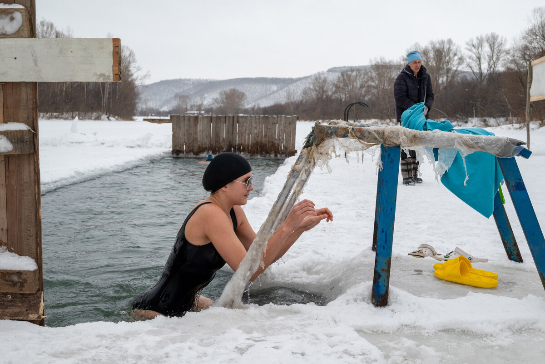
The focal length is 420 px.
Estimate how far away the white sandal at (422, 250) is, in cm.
361.7
